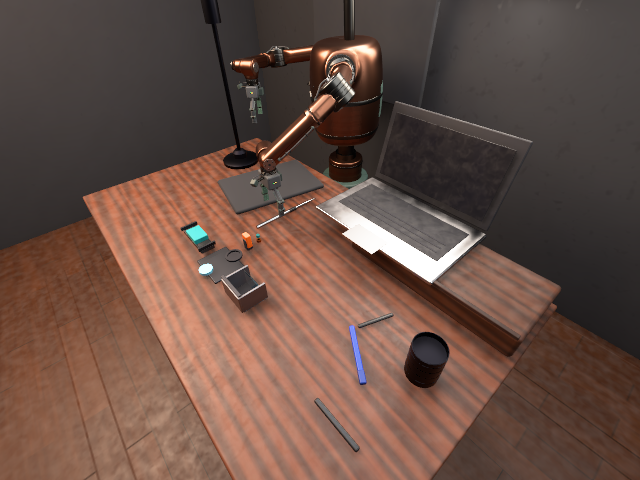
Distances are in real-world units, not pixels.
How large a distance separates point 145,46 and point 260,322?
2517 mm

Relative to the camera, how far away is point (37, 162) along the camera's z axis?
235.0 centimetres

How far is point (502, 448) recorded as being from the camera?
1.400 metres

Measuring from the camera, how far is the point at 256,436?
796 millimetres

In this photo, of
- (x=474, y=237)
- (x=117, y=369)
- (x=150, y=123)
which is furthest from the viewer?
(x=150, y=123)

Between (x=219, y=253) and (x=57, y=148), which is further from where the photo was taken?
(x=57, y=148)

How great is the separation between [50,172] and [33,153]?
16.7cm

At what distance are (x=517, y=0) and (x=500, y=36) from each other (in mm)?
142

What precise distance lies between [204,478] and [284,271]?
37.98 inches

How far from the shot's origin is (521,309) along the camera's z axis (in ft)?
3.107

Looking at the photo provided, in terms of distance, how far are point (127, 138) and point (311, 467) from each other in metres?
2.855

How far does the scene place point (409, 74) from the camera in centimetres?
180.9

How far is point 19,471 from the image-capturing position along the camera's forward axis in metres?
1.373

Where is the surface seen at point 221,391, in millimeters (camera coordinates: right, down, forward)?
(-275, 423, 882)

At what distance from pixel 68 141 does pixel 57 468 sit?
7.121ft

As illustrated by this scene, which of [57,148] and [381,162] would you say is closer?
[381,162]

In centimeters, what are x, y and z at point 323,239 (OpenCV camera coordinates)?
(1.5, -0.2, 135.7)

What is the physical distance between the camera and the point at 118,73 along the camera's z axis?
2405 millimetres

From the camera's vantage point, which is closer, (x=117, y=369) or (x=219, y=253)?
(x=219, y=253)

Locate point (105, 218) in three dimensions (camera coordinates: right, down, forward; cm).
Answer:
(-102.0, -10.2, 150.4)

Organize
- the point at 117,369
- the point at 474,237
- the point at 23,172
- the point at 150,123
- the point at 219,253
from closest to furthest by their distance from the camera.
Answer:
1. the point at 474,237
2. the point at 219,253
3. the point at 117,369
4. the point at 23,172
5. the point at 150,123

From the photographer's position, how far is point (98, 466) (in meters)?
1.381

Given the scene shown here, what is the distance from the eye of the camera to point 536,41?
142.6 cm
